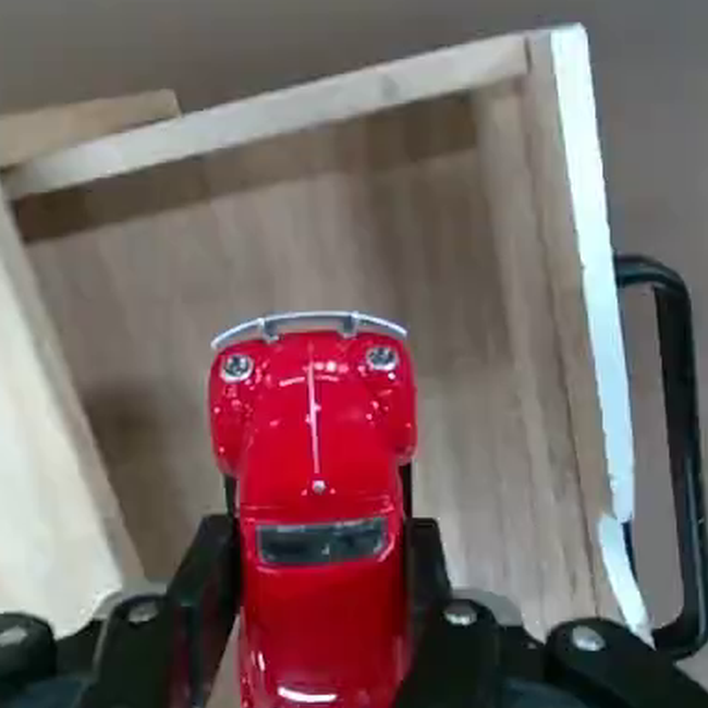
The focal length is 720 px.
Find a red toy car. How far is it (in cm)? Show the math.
Pixel: (311, 389)
Edge pixels: (240, 534), (403, 530)
Size in the image = sqrt((403 - 240)^2 + (534 - 530)^2) = 163 px
Actual size ≈ 3.2 cm
Depth = focal length * actual size / size in the image = 720 * 3.2 / 163 = 14.1 cm
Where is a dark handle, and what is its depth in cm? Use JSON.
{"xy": [681, 638], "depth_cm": 28.3}
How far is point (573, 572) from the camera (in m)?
0.276
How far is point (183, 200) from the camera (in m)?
0.246
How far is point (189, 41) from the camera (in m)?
0.336
